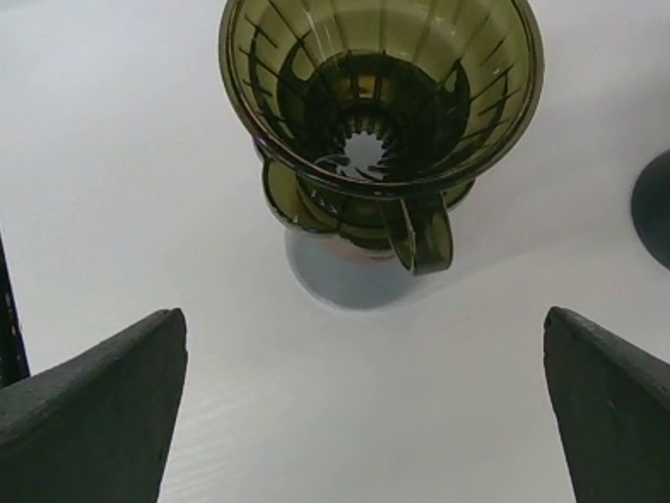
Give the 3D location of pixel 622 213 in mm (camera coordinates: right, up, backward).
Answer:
(184, 25, -417)

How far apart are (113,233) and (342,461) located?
192 mm

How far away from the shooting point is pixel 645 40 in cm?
45.7

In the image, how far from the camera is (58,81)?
444 millimetres

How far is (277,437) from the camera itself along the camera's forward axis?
14.79 inches

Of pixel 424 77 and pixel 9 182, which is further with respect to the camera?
pixel 9 182

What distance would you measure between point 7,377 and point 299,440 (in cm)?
16.9

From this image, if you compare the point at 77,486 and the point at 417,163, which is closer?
the point at 77,486

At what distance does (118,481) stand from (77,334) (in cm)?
30.4

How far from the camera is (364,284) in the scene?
401 millimetres

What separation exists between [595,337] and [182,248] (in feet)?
1.06

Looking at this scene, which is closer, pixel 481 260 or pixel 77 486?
pixel 77 486

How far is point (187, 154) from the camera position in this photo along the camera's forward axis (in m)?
0.43

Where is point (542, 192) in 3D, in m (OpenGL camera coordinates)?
(0.133, 0.038, -0.421)

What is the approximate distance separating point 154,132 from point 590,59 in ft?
0.98

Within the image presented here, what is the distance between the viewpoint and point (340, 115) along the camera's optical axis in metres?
0.28

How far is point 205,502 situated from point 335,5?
26.5 cm

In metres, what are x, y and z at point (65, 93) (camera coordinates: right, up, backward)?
(-0.175, 0.103, -0.441)

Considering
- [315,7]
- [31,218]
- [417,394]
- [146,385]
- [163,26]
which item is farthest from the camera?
[163,26]

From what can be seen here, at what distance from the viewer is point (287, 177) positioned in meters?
0.27

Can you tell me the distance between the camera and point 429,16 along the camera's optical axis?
0.814 feet

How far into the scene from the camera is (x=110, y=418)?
4.26 inches

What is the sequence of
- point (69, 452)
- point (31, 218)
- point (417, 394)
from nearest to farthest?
point (69, 452), point (417, 394), point (31, 218)
